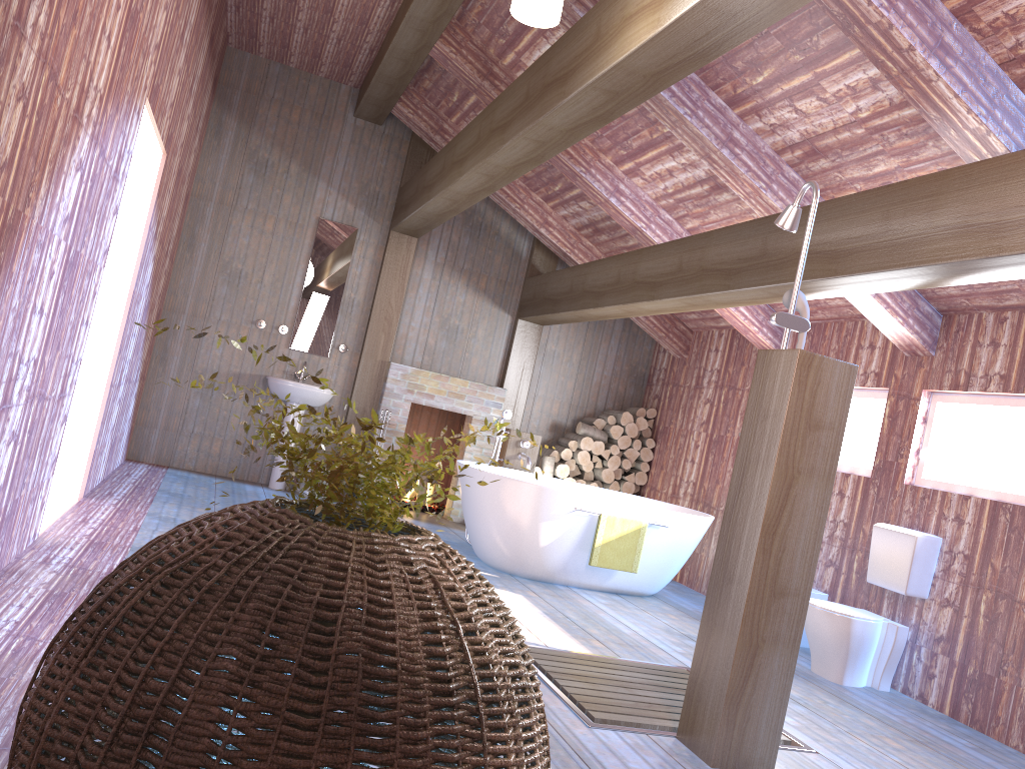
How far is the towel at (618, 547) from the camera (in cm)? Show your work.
Edges: (623, 517), (612, 569)
Real span ≈ 35.2 cm
Apparent span = √((623 - 612)² + (569 - 517)²) = 53 px
Focal length ≈ 890 px
Depth = focal length · real span / apparent span = 890 · 35.2 / 53 = 591.1 cm
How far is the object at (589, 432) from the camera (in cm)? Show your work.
Edges: (576, 425), (607, 438)
Real span ≈ 31.9 cm
Apparent span = √((607 - 576)² + (438 - 425)²) = 34 px
Depth = focal length · real span / apparent span = 890 · 31.9 / 34 = 835.0 cm
